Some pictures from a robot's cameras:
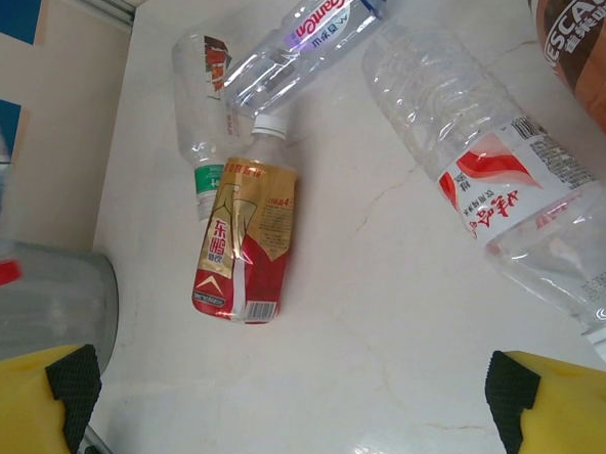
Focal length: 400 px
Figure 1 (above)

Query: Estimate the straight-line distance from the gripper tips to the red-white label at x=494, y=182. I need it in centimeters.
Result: 15.2
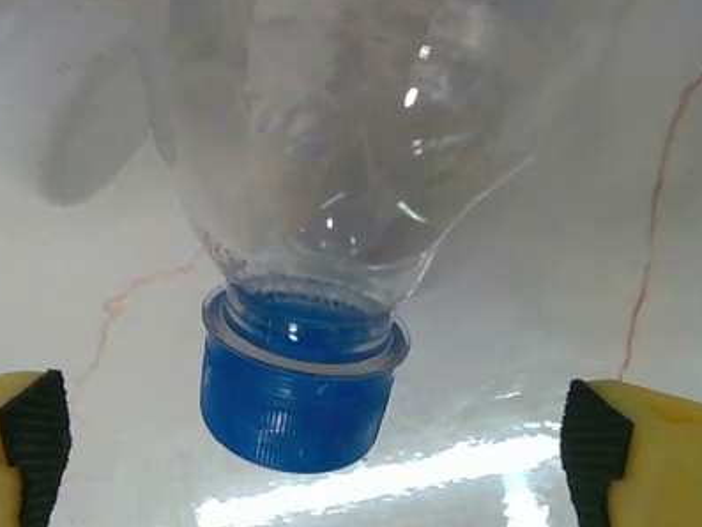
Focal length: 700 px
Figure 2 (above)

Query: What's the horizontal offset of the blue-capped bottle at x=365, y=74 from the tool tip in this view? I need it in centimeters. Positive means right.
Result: 0.5
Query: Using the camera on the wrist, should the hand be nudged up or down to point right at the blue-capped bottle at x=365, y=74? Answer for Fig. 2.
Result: up
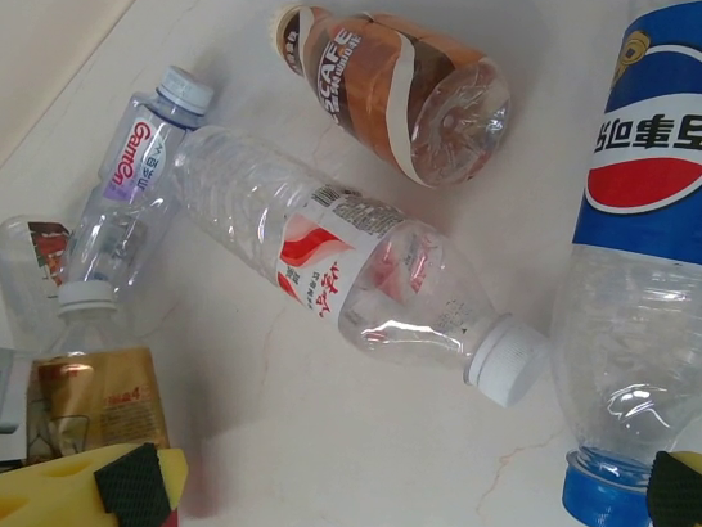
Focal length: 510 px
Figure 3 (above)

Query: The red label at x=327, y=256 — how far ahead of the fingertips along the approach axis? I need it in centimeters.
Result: 12.7
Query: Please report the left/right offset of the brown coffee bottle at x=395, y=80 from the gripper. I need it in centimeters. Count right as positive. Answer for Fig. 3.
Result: -0.4
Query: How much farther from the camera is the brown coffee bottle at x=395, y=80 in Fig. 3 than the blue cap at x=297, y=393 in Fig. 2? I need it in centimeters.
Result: 10.4
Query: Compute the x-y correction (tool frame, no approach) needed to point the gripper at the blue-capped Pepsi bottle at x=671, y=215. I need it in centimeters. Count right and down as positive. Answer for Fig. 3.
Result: [7.9, -2.5]
